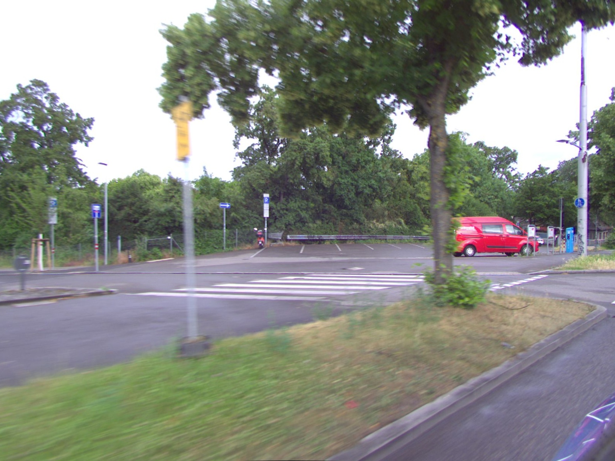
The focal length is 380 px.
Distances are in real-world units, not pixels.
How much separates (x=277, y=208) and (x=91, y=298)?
66.6ft

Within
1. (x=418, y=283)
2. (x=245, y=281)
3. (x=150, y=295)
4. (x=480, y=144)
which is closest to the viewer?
(x=418, y=283)

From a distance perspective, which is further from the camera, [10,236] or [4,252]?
[4,252]

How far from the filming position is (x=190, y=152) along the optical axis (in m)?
4.26

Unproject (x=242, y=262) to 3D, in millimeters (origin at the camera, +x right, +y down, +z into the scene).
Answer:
(-3065, 1450, 17954)

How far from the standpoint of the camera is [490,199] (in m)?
49.9

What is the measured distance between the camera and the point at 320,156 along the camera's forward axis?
26198 mm

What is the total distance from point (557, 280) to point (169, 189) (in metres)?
21.1

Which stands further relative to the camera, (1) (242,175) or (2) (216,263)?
(1) (242,175)

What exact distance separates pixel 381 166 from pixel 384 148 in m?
10.7

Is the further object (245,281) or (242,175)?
(242,175)

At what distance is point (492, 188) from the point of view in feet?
170

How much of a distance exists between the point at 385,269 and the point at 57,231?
29101 millimetres

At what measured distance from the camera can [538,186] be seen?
59.9m

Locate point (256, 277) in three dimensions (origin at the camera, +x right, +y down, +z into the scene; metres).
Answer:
(-1.76, 1.57, 13.26)

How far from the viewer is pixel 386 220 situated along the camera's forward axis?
3781 cm

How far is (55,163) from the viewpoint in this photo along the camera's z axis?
1227 inches

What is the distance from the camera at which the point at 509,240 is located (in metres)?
22.6

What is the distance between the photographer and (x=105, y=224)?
24300 millimetres

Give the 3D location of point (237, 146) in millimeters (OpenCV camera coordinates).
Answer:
(-5843, -6665, 31399)

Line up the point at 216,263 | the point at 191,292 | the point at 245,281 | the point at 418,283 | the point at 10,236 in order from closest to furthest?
the point at 418,283 < the point at 191,292 < the point at 245,281 < the point at 216,263 < the point at 10,236

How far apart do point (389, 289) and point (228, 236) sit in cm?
1817

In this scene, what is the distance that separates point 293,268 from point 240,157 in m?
16.2
